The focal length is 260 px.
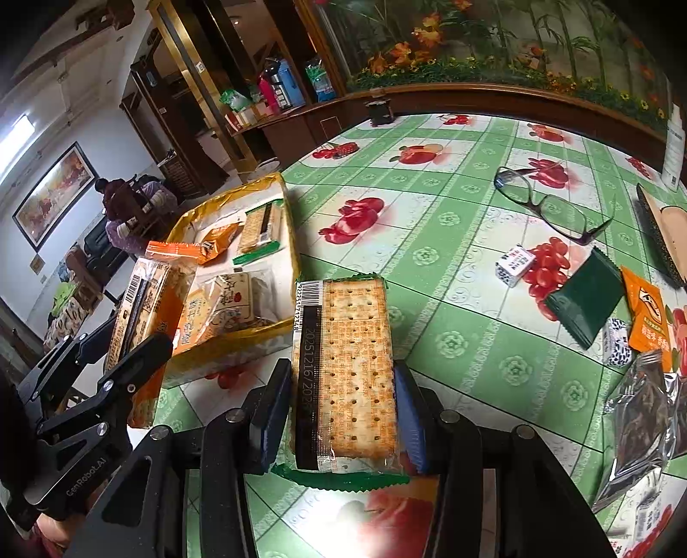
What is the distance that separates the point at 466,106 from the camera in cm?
83.6

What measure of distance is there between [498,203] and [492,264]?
95mm

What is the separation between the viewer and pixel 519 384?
0.13 m

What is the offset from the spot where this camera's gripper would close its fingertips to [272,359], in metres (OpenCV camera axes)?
(-0.056, 0.015, 0.080)

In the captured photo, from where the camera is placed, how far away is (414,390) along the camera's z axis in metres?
0.09

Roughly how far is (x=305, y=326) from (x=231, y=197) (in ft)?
1.16

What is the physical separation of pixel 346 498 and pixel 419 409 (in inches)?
3.80

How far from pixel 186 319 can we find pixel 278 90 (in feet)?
6.04

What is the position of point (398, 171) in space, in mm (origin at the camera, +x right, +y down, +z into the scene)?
(84, -176, 336)

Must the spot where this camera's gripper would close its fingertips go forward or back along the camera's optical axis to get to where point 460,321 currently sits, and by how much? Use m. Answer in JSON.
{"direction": "forward", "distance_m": 0.045}

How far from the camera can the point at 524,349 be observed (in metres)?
0.14

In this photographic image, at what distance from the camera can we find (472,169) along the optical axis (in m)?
0.29

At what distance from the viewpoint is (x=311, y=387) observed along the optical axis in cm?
10.8

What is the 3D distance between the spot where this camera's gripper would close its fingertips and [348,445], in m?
0.04

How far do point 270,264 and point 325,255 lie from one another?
0.213ft

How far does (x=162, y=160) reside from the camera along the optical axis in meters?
3.35

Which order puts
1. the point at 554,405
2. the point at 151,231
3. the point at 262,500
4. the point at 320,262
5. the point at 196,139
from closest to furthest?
the point at 554,405 → the point at 262,500 → the point at 320,262 → the point at 151,231 → the point at 196,139

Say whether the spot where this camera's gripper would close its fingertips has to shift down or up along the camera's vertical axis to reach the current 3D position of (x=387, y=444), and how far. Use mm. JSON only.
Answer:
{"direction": "down", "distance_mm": 22}

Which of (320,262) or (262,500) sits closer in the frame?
(262,500)

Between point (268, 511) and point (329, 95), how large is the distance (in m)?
1.66

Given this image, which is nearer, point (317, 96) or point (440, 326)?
point (440, 326)

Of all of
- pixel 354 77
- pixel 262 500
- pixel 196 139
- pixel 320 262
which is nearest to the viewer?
pixel 262 500

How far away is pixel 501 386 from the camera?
136 mm

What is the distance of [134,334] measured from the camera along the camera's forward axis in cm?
12.5

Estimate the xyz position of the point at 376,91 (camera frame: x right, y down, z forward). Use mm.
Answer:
(84, -465, 462)

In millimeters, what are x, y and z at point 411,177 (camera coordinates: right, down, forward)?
(96, -159, 316)
